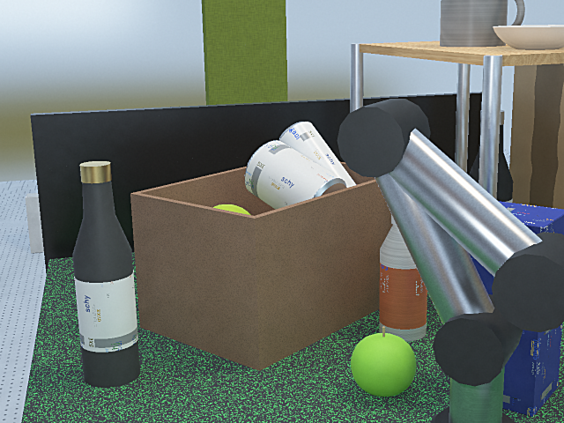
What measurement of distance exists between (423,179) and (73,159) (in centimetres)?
81.5

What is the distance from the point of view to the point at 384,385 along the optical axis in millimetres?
768

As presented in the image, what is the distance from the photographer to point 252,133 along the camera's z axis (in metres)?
1.346

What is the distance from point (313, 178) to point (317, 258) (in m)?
0.093

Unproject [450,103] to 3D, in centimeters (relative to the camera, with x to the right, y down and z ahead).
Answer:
(30.0, -19.2, 141.5)

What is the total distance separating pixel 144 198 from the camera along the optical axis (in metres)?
0.928

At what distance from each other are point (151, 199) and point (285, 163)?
6.43 inches

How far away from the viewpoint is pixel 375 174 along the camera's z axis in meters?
0.630

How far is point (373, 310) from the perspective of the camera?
39.99 inches

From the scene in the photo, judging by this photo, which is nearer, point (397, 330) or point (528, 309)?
point (528, 309)

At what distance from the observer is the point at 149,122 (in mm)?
1302

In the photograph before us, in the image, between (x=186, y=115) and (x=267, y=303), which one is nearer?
(x=267, y=303)

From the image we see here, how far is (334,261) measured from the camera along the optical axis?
935 millimetres

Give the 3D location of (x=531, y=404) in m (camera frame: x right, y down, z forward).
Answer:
(0.234, 0.181, 0.746)

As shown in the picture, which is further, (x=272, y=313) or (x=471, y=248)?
(x=272, y=313)

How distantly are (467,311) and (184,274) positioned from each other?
379mm

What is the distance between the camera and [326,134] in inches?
54.16

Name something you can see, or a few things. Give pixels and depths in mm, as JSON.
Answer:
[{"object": "bottle", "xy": [401, 290], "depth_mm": 910}, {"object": "can", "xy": [287, 176], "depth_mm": 931}]
